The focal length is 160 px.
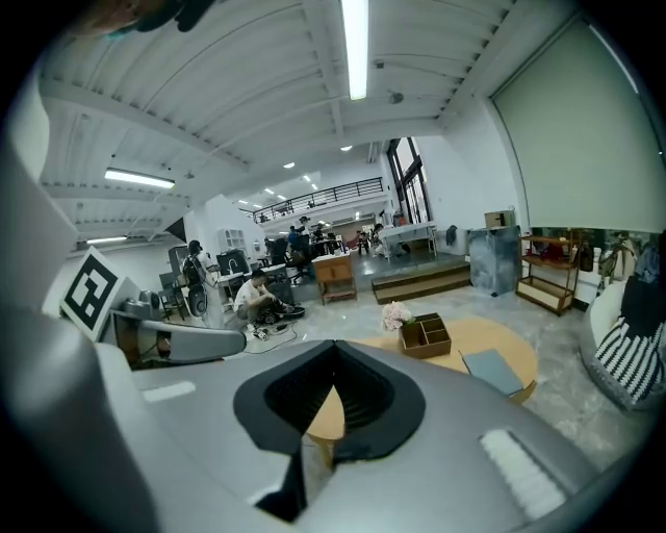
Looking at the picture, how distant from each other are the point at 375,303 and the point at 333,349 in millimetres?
2186

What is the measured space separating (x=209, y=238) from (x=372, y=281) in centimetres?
382.0

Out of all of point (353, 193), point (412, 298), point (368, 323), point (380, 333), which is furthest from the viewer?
point (353, 193)

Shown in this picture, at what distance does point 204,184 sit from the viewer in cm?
251.8

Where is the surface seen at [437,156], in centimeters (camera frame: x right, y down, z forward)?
(194.6, -205.3, 233.5)

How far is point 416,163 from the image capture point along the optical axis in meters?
3.282

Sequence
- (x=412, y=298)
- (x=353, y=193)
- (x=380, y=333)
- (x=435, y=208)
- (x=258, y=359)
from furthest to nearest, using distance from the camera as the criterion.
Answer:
(x=353, y=193) > (x=435, y=208) > (x=412, y=298) > (x=380, y=333) > (x=258, y=359)

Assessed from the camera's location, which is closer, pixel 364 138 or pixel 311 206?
pixel 364 138

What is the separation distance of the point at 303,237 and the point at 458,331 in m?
3.217

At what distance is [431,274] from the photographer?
83.60 inches

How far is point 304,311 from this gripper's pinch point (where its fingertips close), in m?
2.263

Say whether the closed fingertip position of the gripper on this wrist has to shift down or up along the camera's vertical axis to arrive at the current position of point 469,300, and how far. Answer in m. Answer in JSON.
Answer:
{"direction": "down", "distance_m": 0.365}

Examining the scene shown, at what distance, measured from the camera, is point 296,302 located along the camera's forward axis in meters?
2.855

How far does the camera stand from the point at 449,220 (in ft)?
8.530

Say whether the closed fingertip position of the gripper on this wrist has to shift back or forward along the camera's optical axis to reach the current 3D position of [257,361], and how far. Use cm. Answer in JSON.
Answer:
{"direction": "back", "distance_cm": 3.9}

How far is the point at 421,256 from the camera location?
2933mm

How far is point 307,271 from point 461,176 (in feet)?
11.185

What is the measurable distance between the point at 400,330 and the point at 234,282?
317.8 cm

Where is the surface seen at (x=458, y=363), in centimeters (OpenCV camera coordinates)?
(46.2, 37.4, 44.2)

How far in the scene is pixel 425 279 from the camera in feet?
7.084

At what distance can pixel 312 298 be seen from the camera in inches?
110.54

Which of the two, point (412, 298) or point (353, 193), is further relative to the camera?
point (353, 193)

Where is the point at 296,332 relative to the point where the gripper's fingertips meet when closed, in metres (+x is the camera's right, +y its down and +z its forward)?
(-0.468, 0.773, 1.681)

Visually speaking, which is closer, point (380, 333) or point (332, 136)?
point (380, 333)

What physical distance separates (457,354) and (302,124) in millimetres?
2993

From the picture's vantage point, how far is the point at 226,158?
1995 millimetres

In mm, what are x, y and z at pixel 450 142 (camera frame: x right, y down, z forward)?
(1898, -2026, 1858)
